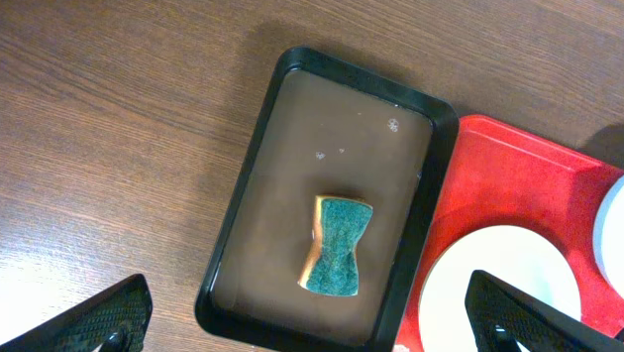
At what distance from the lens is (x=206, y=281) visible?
29.4 cm

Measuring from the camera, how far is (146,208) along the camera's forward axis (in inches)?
12.06

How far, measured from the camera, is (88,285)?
29.7 centimetres

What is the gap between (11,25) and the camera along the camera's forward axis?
294 millimetres

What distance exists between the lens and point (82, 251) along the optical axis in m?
0.297

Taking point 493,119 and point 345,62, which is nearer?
point 345,62

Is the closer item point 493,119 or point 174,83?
point 174,83

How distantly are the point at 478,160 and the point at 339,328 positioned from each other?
9.36 inches

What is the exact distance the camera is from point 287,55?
1.005 feet

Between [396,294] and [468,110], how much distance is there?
21.7 centimetres

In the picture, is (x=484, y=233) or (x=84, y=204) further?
(x=484, y=233)

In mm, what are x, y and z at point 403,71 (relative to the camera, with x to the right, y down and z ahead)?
(100, -114, 351)

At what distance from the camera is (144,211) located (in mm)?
306

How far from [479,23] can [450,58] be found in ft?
0.193

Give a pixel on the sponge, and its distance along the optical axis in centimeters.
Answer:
[339,246], 30.2 centimeters

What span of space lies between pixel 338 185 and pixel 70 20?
0.302 m

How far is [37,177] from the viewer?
0.293 m

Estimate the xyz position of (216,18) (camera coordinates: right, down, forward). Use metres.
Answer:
(-0.096, -0.159, 0.323)
